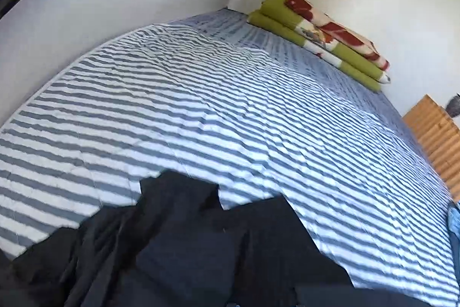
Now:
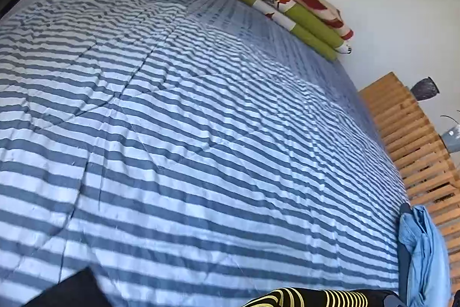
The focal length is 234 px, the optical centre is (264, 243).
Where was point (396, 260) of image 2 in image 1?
[449, 244]
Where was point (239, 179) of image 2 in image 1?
[346, 170]
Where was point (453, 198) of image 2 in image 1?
out of view
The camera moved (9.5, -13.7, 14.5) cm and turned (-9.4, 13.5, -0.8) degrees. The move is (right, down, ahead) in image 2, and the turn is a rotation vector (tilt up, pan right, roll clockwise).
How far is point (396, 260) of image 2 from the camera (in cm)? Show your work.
Match in image 1: (449, 244)
Lens distortion: too large to triangulate
Depth: about 55.0 cm
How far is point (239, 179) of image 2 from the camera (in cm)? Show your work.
Match in image 1: (346, 170)
Lens distortion: too large to triangulate
Depth: about 28.2 cm
